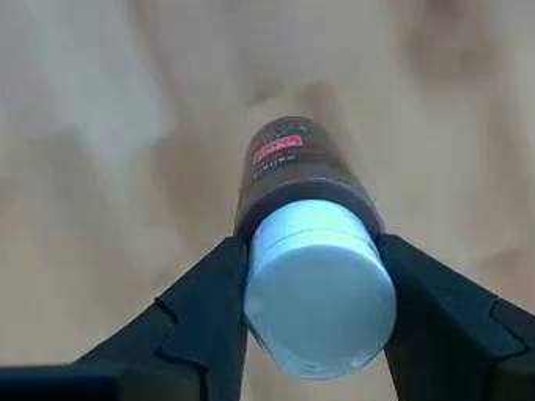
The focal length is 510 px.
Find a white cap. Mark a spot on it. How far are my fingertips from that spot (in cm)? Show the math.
Where the fingertips would meet: pixel (322, 264), depth ≈ 10.9 cm
White cap: pixel (318, 294), depth ≈ 8.7 cm
Ahead = object depth - fingertip depth = 8.7 - 10.9 = -2.2 cm
Right of the fingertips ≈ -0.3 cm
Down from the fingertips ≈ 0.2 cm
Distance = √(ahead² + right² + down²) = √((-2.2)² + (-0.3)² + 0.2²) = 2.2 cm
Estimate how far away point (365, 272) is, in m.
0.09
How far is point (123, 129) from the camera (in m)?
0.27
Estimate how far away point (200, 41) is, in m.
0.27
